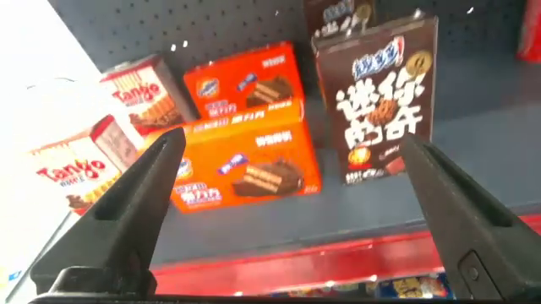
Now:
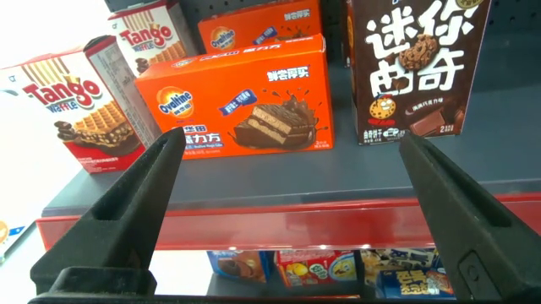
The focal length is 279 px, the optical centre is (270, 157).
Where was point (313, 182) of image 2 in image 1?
[306, 228]
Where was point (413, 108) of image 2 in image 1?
[385, 153]
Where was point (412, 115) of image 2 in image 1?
[385, 159]
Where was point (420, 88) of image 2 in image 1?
[388, 138]
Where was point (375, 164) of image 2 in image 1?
[358, 205]
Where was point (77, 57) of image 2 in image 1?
[84, 142]
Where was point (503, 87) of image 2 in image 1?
[461, 117]
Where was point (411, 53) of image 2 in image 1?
[376, 113]
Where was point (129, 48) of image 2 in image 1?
[121, 105]
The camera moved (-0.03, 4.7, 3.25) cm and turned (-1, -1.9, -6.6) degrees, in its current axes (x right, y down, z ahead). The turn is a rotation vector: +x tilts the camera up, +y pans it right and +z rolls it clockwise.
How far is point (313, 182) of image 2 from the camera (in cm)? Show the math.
Match in image 1: (306, 228)
Lens distortion: small
Without the rotation = (306, 228) rotated by (1, 1.9, 6.6) degrees = (307, 227)
Parallax in y = 227 − 182 = 45 px
Pixels from centre = 227 − 157 = 70 px
Depth = (focal length × move down − pixels from centre × move ahead) ÷ parallax = (279 × 4.7 − 70 × 3.25) ÷ 45 = (1311.3 − 227.5) ÷ 45 = 1083.8 ÷ 45 = 24.1 cm
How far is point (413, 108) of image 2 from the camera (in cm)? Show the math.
Match in image 1: (385, 153)
Lens distortion: small
Without the rotation = (385, 153) rotated by (1, 1.9, 6.6) degrees = (396, 162)
Parallax in y = 162 − 108 = 54 px
Pixels from centre = 162 − 157 = 5 px
Depth = (focal length × move down − pixels from centre × move ahead) ÷ parallax = (279 × 4.7 − 5 × 3.25) ÷ 54 = (1311.3 − 16.25) ÷ 54 = 1295.05 ÷ 54 = 24.0 cm
